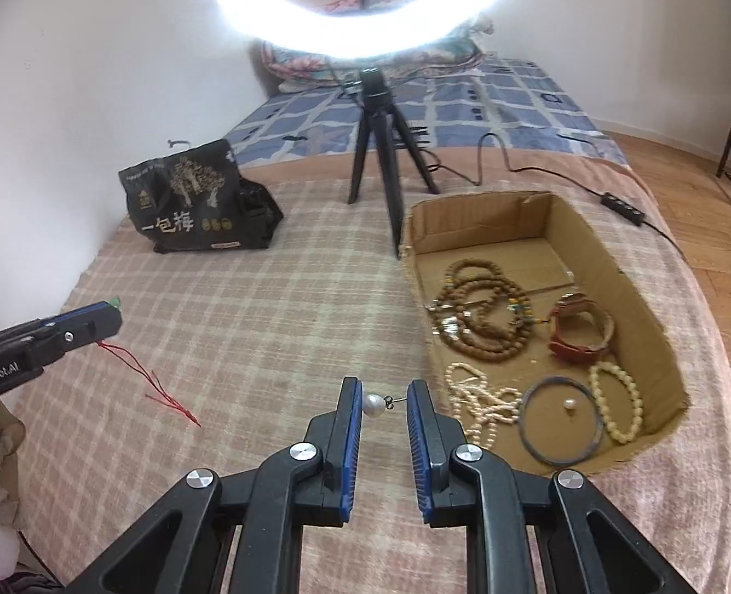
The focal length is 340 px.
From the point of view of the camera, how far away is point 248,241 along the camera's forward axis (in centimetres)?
40.5

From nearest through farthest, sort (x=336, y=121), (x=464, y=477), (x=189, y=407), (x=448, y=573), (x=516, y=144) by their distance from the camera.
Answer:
(x=464, y=477) < (x=448, y=573) < (x=189, y=407) < (x=516, y=144) < (x=336, y=121)

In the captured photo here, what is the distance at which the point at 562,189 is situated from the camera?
0.394m

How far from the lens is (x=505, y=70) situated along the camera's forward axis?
3.105ft

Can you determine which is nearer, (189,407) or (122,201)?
(189,407)

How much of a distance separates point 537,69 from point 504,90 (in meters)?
0.420

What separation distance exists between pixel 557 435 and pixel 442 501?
19.0 cm

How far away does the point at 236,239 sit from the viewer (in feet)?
1.315

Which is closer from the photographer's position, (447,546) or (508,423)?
(447,546)

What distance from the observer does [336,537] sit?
0.192 m

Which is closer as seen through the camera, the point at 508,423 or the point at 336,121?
the point at 508,423

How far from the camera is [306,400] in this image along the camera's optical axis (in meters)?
0.267

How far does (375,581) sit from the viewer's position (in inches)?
6.57

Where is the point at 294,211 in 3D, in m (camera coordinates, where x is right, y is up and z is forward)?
(-0.100, 0.118, 0.452)

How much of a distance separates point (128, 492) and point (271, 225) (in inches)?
14.25

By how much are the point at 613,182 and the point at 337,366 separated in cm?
48.5

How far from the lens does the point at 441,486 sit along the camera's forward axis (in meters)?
0.070

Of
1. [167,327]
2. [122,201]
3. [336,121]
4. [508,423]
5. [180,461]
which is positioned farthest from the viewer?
[336,121]

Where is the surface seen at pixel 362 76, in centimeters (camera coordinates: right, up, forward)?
(-0.5, 21.3, 27.6)

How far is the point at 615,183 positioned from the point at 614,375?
35.0 cm

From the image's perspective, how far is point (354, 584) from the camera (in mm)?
167

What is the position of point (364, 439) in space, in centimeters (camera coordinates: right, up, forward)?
(-0.1, -10.7, 23.9)

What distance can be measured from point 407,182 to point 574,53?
1.384m
